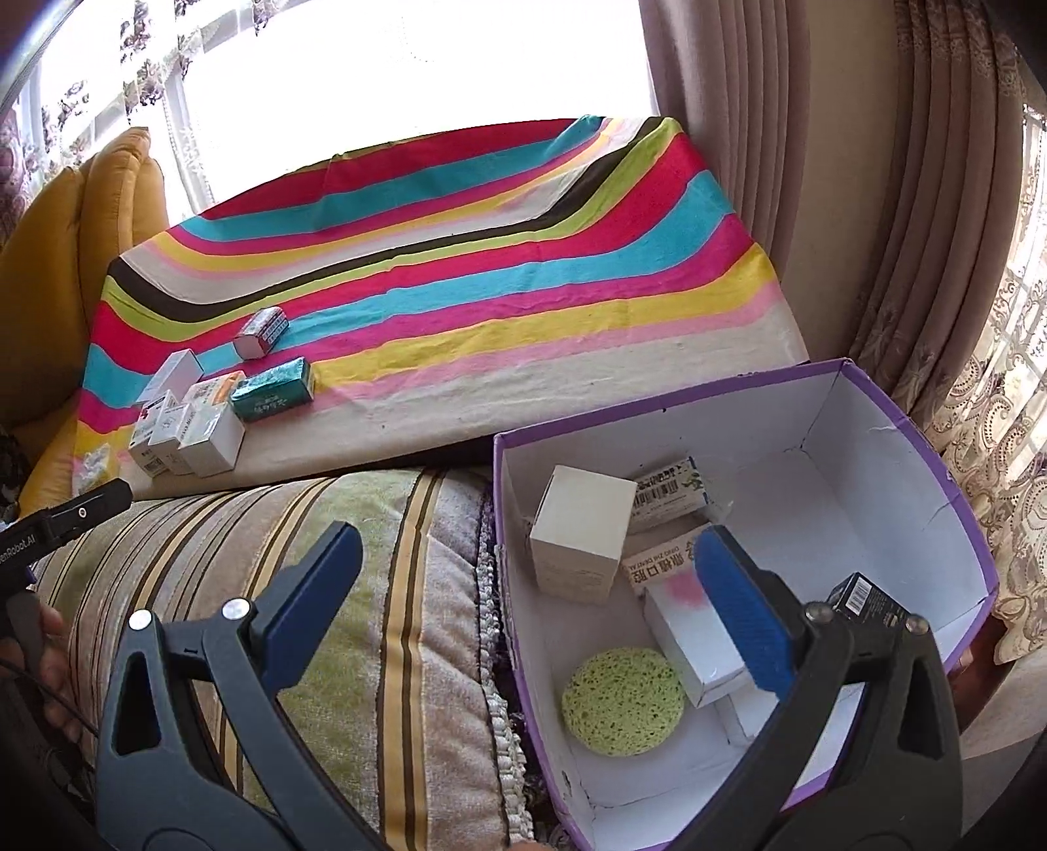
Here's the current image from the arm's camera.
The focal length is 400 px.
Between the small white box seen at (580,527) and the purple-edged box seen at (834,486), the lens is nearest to the small white box.
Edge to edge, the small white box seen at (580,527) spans 0.05 meters.
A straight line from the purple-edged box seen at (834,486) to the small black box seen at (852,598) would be 0.13 meters long.
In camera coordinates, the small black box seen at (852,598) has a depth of 0.19 meters.
